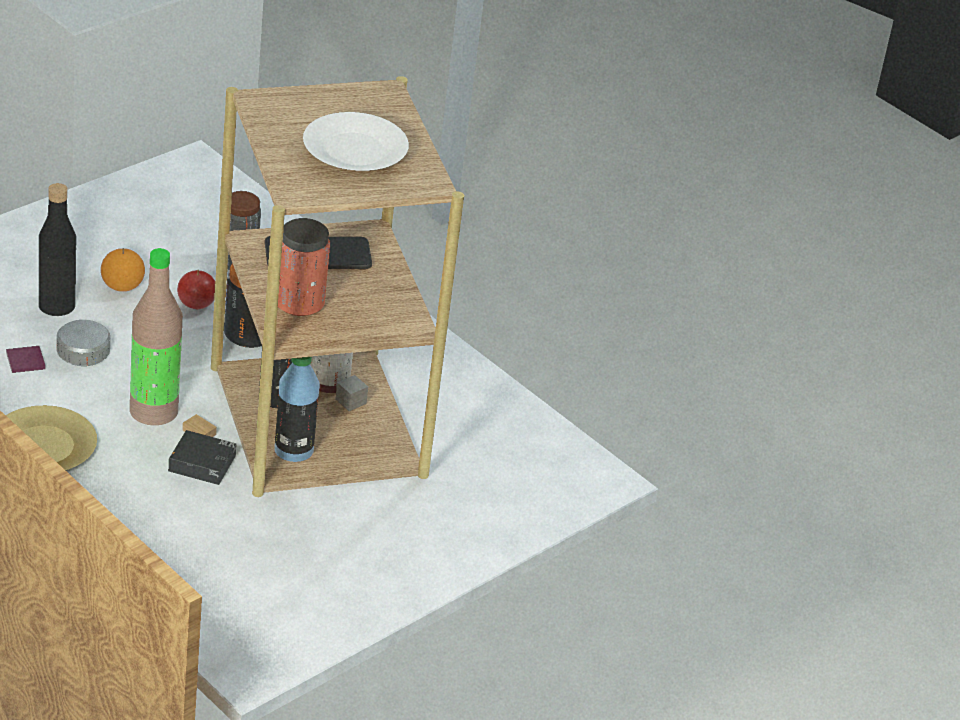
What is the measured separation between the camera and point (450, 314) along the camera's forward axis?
5.62m

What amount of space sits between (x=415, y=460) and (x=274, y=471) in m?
0.22

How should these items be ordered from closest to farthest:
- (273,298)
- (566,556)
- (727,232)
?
(273,298) → (566,556) → (727,232)

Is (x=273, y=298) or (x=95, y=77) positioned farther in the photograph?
(x=95, y=77)

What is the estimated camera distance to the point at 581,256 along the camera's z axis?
584.7 centimetres

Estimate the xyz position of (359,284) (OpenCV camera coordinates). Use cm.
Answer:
(-18.2, -11.4, 385.1)

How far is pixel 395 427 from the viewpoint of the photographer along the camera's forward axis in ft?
13.11

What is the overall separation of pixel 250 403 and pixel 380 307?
0.32 metres

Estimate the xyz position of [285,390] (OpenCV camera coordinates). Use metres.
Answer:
(-0.292, 0.046, 3.830)

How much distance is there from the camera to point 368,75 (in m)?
6.37

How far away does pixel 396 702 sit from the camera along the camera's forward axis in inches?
183.61

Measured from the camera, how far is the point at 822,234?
237.24 inches

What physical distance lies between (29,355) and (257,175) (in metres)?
1.97

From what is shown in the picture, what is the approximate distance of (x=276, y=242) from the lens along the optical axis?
356.1 centimetres

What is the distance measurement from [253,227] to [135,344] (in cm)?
44.0

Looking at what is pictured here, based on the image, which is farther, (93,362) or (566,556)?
(566,556)

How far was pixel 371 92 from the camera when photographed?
3801mm
